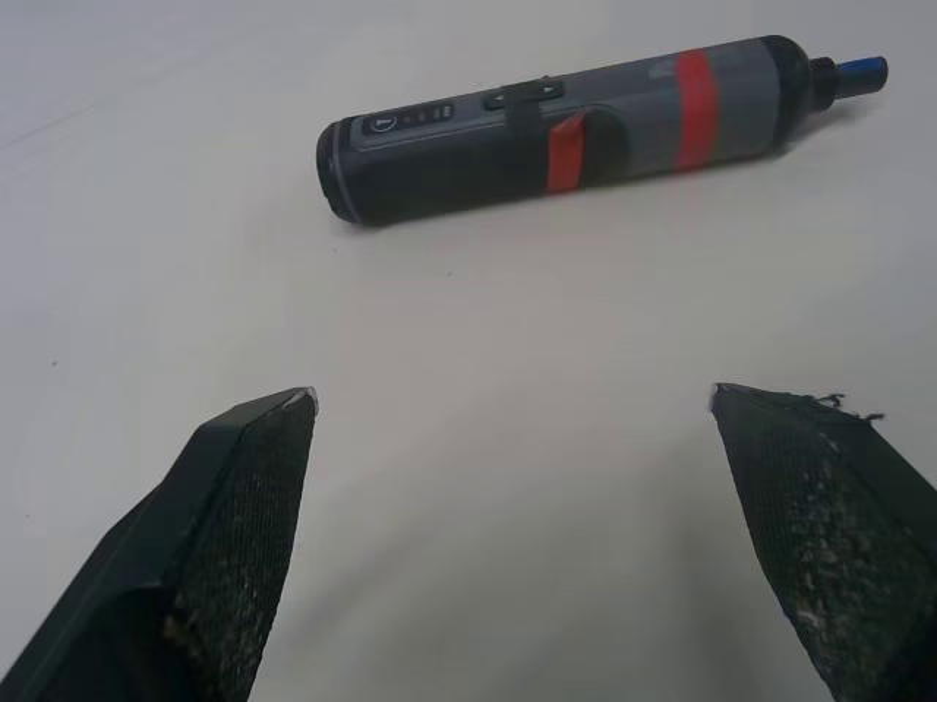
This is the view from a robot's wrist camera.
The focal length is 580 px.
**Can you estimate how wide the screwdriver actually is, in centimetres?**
3.2

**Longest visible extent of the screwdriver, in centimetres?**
17.0

